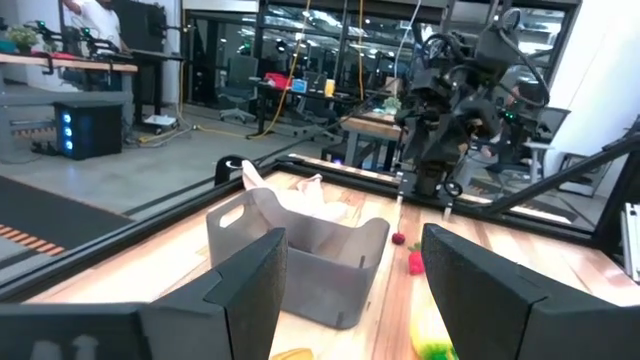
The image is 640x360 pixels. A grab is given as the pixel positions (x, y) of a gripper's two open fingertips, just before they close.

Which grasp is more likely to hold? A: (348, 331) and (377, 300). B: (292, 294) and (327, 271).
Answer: B

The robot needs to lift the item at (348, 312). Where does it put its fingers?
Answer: [[285, 279], [375, 297]]

